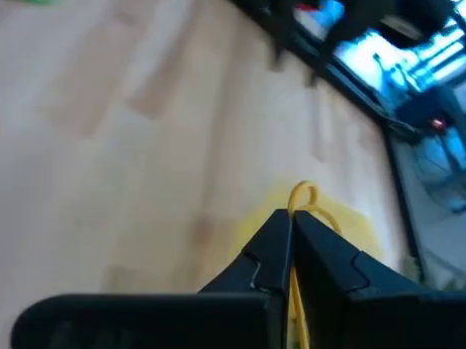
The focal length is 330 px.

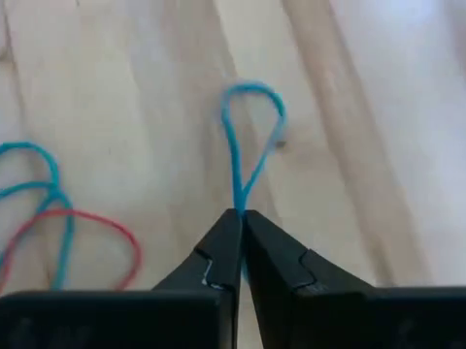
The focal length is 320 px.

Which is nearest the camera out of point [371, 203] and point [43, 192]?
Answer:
point [43, 192]
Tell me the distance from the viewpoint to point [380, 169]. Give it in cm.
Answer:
about 14.3 centimetres
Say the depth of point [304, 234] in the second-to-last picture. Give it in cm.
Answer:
about 8.7 centimetres
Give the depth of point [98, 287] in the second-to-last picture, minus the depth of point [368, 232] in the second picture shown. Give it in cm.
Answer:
7.1 centimetres
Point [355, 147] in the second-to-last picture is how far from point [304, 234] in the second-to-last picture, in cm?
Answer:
about 47.4 centimetres
